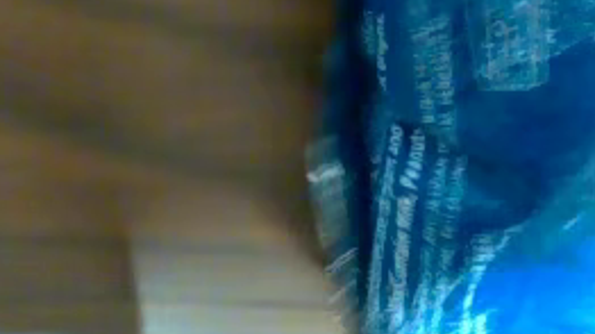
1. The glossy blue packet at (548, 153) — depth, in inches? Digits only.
4.3
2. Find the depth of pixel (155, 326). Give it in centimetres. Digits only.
10.8
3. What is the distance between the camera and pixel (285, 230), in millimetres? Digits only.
112
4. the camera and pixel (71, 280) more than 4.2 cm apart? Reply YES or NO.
YES
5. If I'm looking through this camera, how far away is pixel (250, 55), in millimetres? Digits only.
104
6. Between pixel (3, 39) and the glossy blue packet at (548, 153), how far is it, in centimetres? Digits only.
7.7
